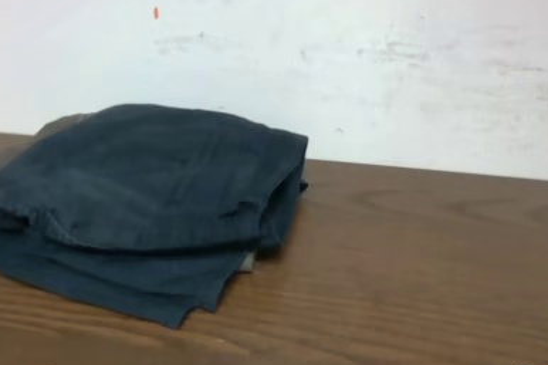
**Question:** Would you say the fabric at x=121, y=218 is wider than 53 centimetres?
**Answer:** no

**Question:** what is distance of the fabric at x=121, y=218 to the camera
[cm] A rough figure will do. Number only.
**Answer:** 38

